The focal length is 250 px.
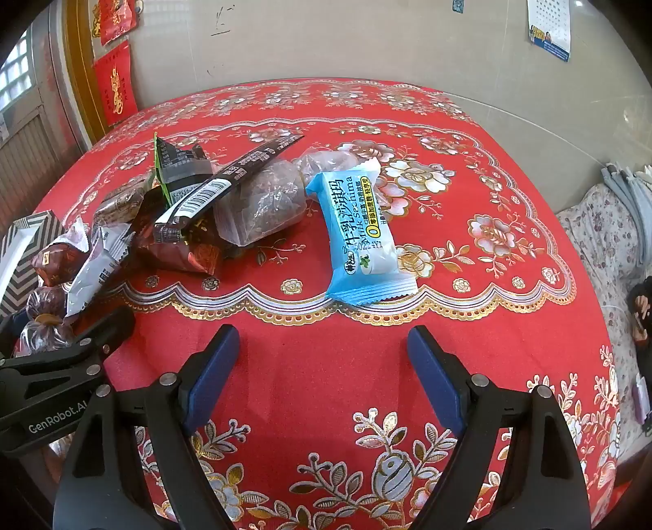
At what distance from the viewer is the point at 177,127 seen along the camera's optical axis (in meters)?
0.313

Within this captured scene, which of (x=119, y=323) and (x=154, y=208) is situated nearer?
(x=119, y=323)

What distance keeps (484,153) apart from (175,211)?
338 mm

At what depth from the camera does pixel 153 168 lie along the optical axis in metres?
0.232

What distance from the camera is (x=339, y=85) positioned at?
0.421m

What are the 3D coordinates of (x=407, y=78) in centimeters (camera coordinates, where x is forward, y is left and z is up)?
(46.0, -20.5, 45.9)

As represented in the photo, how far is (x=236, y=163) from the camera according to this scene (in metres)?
0.132

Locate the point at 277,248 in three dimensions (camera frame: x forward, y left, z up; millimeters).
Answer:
(157, 29, 11)

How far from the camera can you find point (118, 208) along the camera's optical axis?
13.9cm

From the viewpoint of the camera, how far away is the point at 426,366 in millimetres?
91

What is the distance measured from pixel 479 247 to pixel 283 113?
1.003 feet

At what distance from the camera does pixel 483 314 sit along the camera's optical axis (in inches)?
4.97

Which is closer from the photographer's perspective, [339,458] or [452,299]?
[339,458]

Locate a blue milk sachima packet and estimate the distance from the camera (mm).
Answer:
(359, 228), 127 mm

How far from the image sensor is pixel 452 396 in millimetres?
66

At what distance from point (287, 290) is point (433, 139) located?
0.261 meters

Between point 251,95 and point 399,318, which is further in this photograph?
point 251,95

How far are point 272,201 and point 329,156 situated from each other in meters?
0.058
